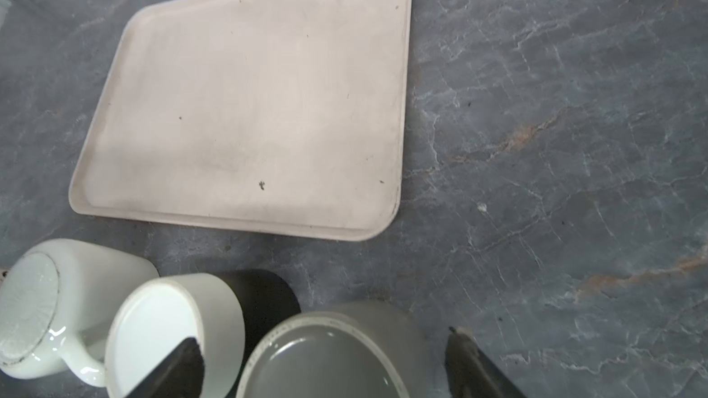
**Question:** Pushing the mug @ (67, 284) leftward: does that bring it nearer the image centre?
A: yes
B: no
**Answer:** B: no

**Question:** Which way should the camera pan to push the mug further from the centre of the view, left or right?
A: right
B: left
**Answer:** A: right

